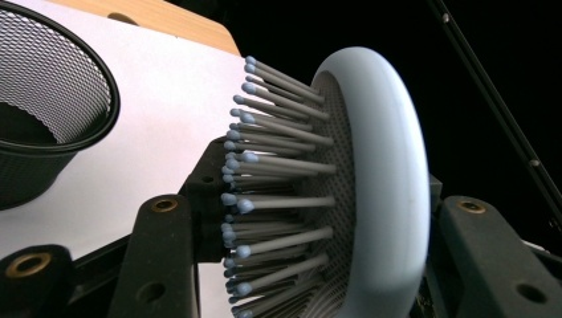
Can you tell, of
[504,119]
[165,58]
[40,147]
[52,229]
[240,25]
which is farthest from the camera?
[240,25]

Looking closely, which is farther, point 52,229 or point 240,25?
point 240,25

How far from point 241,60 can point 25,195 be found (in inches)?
16.23

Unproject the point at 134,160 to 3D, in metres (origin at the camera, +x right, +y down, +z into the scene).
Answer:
(-0.143, 0.002, 0.280)

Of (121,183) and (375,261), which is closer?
(375,261)

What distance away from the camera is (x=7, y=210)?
0.630 ft

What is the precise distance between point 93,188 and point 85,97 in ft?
0.281

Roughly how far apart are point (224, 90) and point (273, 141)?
0.386 m

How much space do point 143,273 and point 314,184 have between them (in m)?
0.049

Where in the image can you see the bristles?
(279, 192)

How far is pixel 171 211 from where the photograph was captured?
72mm

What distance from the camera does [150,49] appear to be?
14.18 inches

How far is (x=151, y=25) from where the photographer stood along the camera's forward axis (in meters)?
0.413

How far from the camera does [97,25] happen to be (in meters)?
0.313

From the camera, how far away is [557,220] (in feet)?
2.649

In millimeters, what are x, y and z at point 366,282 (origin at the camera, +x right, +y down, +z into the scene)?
(20, 29, 67)

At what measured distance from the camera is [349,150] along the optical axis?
3.00 inches

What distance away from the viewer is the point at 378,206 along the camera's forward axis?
0.066 metres
